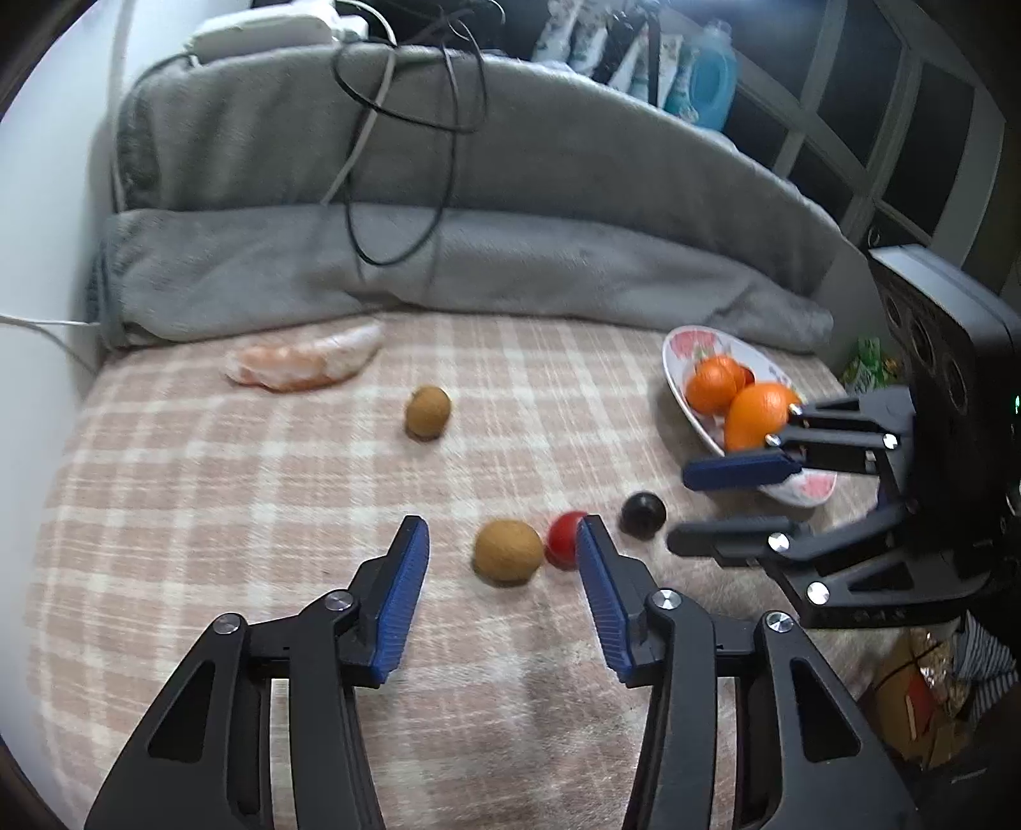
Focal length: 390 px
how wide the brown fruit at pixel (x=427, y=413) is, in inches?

0.9

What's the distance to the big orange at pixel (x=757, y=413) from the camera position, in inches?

8.0

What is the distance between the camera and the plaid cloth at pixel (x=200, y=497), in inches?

5.9

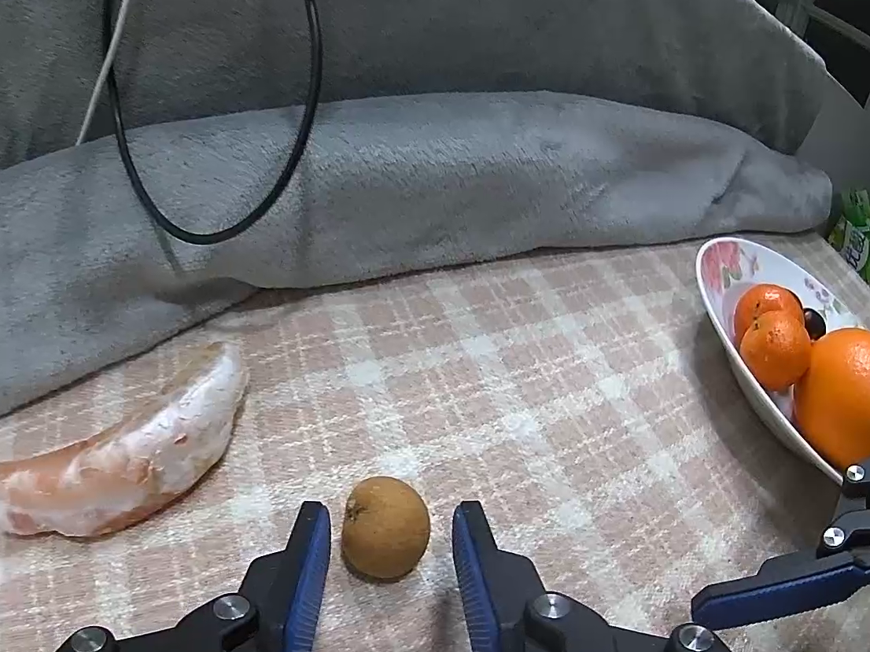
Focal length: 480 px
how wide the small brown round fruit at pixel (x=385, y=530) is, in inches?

0.9

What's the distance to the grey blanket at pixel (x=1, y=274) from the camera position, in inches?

5.3

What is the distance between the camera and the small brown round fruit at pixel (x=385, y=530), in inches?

4.8

